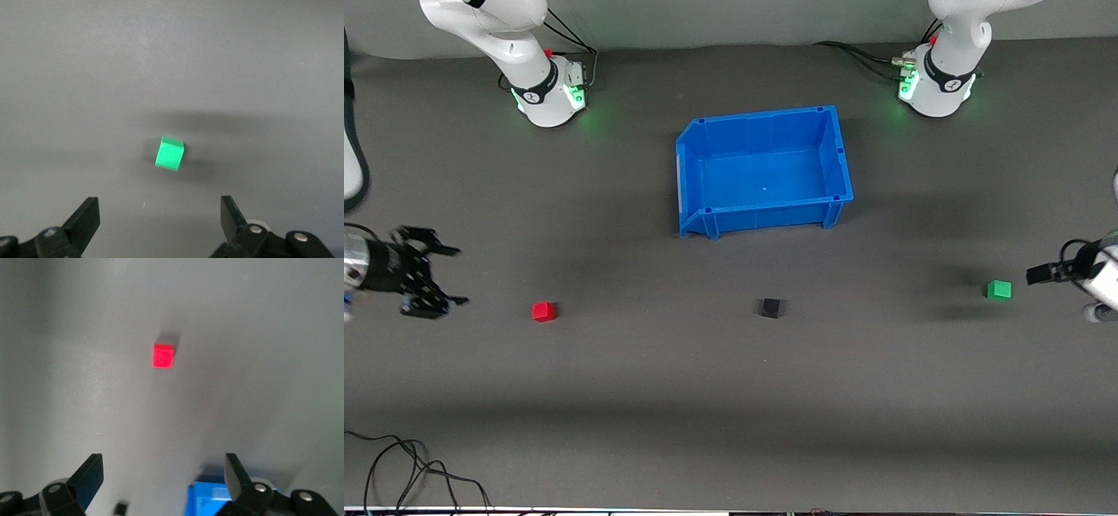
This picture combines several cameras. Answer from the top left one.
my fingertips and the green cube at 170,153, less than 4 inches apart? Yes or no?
no
